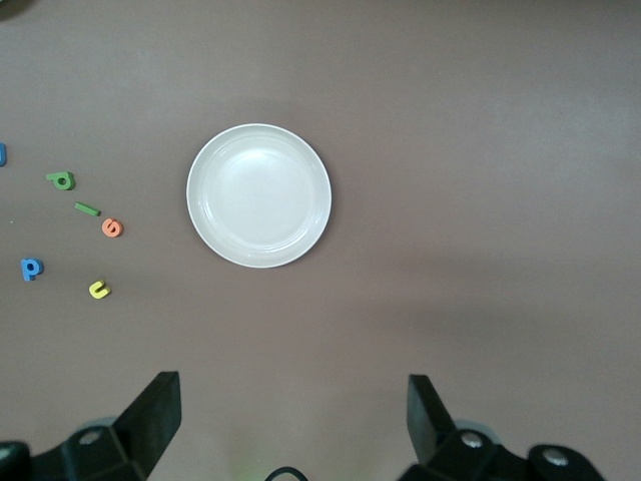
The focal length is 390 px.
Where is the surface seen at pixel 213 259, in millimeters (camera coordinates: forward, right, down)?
(578, -163, 25)

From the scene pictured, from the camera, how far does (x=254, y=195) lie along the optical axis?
55.1 cm

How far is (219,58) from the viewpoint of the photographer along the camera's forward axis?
1.697 feet

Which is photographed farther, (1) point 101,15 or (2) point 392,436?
(2) point 392,436

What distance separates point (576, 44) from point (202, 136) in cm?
52.3

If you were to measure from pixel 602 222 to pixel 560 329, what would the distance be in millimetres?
175

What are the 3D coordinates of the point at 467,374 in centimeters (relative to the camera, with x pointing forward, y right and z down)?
(62.2, 23.2, 21.3)

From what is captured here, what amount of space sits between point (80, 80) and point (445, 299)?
60.6 centimetres

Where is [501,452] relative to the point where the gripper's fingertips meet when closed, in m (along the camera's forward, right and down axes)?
(-0.061, 0.059, -0.003)

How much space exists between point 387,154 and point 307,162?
11.2 cm

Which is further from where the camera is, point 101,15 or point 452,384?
point 452,384

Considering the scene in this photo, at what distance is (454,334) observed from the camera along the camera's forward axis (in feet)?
1.990

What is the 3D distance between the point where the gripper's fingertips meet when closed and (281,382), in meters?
0.492

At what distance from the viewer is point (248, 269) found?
0.582 m

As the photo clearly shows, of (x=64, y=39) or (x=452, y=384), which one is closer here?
(x=64, y=39)

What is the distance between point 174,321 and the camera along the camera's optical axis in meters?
0.600

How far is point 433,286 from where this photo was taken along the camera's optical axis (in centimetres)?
58.9

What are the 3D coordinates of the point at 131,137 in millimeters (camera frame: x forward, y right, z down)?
(539, -268, -146)

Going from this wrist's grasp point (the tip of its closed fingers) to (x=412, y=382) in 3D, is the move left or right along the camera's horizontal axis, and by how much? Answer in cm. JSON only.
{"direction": "right", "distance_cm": 4.3}

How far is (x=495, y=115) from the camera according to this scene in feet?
1.758

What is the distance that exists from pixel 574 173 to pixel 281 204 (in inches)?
16.67

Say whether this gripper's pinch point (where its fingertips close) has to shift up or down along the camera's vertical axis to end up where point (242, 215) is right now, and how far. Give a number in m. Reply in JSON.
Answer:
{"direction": "up", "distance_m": 0.097}

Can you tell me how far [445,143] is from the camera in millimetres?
544

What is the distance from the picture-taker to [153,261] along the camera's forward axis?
579mm

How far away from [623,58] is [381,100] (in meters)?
0.332
